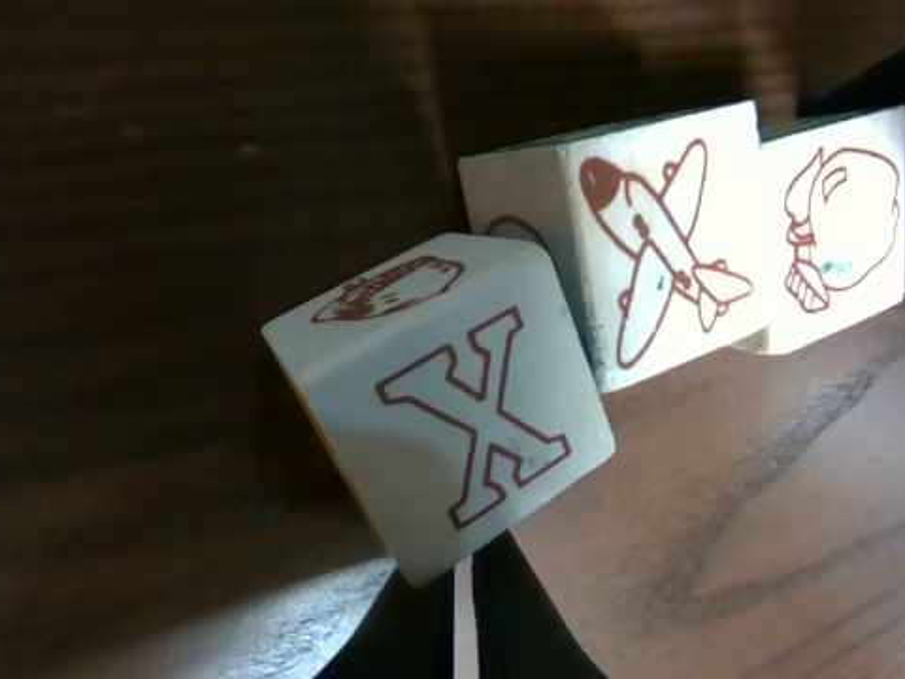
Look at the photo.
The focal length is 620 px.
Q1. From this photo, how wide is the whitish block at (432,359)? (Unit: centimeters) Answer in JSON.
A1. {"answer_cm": 3.1}

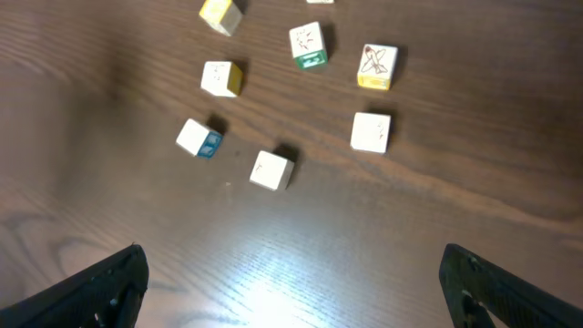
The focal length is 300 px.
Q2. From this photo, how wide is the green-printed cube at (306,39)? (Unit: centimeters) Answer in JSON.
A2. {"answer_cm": 3.2}

